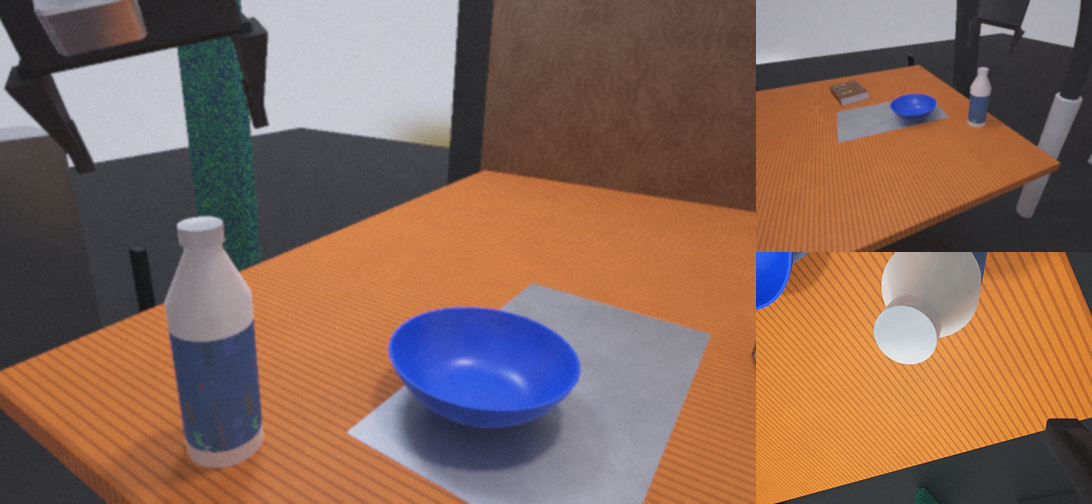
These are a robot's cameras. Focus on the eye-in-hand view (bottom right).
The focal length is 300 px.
(1) For my depth test, please say which of the spot at pixel 1037,307 and the bottle at 928,290 is the farther object. Use a full sentence.
Solution: Of the spot at pixel 1037,307 and the bottle at 928,290, the camera is farther from the spot at pixel 1037,307.
(2) Give me the range from the camera to the spot at pixel 824,427. Use a full sentence.
Solution: The image puts the spot at pixel 824,427 at a depth of 48.7 cm.
(3) Which of the spot at pixel 759,478 and the spot at pixel 934,474 is the camera farther from? Use a full sentence.
Solution: Of the spot at pixel 759,478 and the spot at pixel 934,474, the one with the larger depth is the spot at pixel 934,474.
